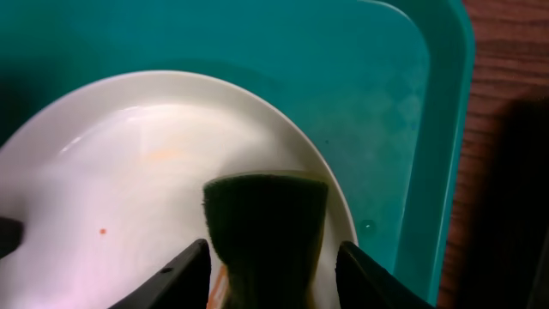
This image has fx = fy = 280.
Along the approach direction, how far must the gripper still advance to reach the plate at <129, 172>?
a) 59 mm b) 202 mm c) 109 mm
a
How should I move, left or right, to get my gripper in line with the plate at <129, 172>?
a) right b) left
b
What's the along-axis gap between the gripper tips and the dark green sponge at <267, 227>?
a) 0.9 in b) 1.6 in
b
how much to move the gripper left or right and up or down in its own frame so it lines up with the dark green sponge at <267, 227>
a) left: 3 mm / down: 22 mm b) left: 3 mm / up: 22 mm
a
